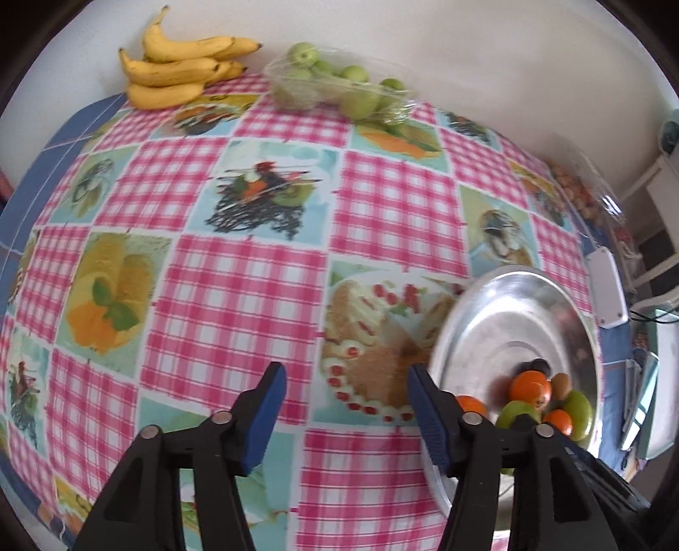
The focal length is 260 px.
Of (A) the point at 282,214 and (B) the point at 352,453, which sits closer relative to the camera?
(B) the point at 352,453

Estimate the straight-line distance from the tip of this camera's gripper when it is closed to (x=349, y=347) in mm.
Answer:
45

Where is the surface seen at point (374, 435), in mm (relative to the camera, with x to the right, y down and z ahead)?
(20, 92, 157)

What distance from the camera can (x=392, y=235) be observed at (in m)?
0.211

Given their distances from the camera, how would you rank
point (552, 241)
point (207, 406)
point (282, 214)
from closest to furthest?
point (207, 406)
point (282, 214)
point (552, 241)

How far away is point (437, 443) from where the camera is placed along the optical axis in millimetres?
75

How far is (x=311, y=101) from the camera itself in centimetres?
22.9

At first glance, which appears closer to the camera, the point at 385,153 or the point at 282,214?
the point at 282,214

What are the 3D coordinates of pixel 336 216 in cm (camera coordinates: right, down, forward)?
(-0.6, -6.8, 20.8)

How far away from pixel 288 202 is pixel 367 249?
0.078 m

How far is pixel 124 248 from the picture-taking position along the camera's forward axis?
164 mm

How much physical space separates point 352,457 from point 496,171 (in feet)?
1.212

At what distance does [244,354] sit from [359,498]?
12.7cm

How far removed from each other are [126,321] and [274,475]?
15.6 cm

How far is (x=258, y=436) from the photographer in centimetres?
7.2

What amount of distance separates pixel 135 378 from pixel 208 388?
0.062m

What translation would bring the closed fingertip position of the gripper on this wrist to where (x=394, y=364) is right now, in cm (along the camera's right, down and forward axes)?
(3.5, 1.1, 4.5)

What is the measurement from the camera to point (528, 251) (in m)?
0.241

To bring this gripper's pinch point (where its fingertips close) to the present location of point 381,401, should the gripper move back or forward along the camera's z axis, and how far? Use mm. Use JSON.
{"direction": "forward", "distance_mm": 35}

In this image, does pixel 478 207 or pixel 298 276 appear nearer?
pixel 298 276

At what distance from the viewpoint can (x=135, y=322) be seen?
0.490 feet

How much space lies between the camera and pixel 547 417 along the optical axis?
6.36 inches

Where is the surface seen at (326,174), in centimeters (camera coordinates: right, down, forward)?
(-1.6, -11.4, 22.1)

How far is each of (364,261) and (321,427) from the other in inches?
4.86

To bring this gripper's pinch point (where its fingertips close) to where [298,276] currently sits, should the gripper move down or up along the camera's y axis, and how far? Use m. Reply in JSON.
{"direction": "up", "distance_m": 0.050}

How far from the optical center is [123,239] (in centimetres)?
16.6

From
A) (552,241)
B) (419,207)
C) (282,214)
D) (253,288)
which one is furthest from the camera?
(552,241)
